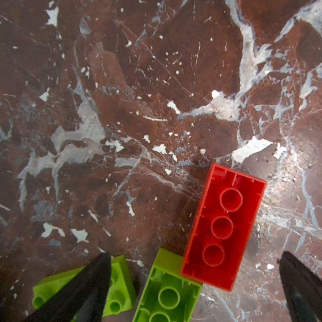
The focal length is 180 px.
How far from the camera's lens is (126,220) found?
0.136 m

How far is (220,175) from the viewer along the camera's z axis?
0.103 m

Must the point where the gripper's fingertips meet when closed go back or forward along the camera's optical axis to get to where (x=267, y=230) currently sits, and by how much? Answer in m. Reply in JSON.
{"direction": "forward", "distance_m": 0.021}

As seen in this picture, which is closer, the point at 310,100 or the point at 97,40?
the point at 310,100

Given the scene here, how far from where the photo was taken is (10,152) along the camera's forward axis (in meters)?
0.151

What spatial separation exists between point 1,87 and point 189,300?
0.606 ft

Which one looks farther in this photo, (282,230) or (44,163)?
(44,163)

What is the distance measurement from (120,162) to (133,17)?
0.091m

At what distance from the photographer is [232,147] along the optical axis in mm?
116

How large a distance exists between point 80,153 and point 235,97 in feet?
0.372

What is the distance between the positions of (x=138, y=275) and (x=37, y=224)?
0.265 feet

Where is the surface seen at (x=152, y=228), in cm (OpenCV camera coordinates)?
(-0.5, 4.4, 13.2)

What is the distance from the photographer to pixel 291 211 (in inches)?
4.29

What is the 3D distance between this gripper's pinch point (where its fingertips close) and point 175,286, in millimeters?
25

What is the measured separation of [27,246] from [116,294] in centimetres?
7.5

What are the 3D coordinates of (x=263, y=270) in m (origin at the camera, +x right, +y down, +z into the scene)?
(0.072, 0.072, 0.116)

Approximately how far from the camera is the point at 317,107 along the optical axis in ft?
0.333

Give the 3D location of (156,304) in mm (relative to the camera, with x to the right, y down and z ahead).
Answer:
(-1, 83, 115)

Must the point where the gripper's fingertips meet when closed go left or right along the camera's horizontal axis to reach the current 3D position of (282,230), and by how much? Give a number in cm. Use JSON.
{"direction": "right", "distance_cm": 6.6}

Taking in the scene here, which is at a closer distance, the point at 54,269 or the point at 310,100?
the point at 310,100

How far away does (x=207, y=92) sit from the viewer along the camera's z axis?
11.7 centimetres

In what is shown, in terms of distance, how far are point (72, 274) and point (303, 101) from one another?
191mm

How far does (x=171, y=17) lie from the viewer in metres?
0.120

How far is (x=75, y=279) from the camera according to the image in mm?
82

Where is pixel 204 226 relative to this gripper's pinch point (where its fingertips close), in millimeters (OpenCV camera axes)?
(8, -14, 11)
